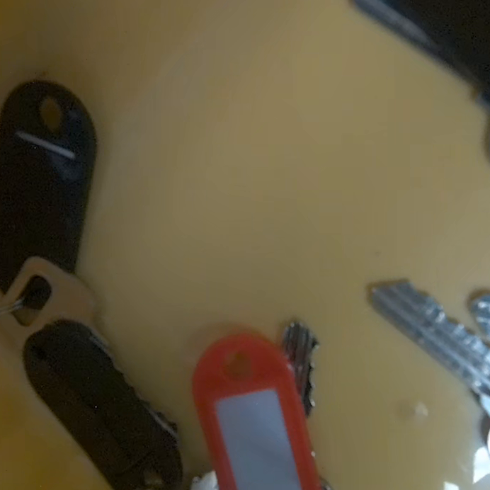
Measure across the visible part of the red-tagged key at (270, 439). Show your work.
Actual span ≈ 2.2 cm
Edge pixels: (211, 456), (306, 430)
Span in the image = sqrt((306 - 211)^2 + (456 - 430)^2) = 98 px
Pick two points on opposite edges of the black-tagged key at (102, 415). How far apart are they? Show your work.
Actual span ≈ 1.8 cm
Edge pixels: (74, 438), (134, 391)
Span in the image = sqrt((134 - 74)^2 + (438 - 391)^2) = 76 px
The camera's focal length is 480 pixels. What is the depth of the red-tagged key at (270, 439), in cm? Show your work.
Depth = focal length * actual span / span in the image = 480 * 2.2 / 98 = 10.8 cm
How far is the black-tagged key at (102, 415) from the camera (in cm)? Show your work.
Depth = focal length * actual span / span in the image = 480 * 1.8 / 76 = 11.4 cm
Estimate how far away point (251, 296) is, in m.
0.10
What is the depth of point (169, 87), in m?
0.10
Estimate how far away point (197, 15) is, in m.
0.09
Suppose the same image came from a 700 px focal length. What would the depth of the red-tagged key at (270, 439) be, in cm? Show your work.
Depth = focal length * actual span / span in the image = 700 * 2.2 / 98 = 15.7 cm
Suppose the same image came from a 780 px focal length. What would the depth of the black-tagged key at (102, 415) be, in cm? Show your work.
Depth = focal length * actual span / span in the image = 780 * 1.8 / 76 = 18.5 cm
